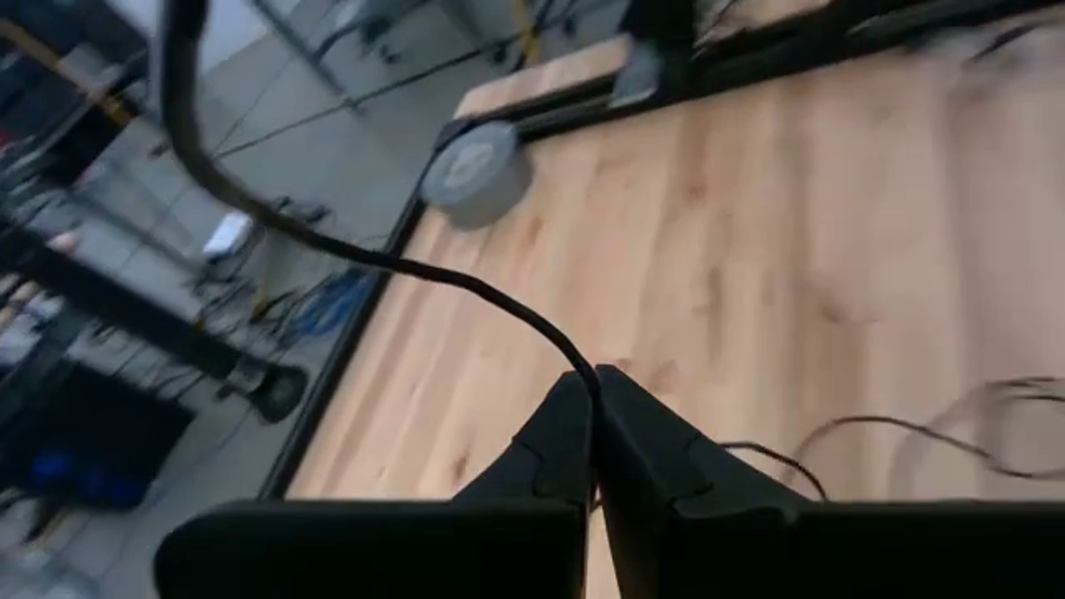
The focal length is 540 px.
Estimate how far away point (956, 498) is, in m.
0.287
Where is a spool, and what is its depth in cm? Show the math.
Pixel: (478, 177)
Endpoints: (444, 212), (518, 138)
Span in the image = √((518 − 444)² + (212 − 138)²) = 105 px
Real span ≈ 12.5 cm
Depth = focal length × real span / span in the image = 540 × 12.5 / 105 = 64.3 cm
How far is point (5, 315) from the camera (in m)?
1.734
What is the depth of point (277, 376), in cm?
204.5
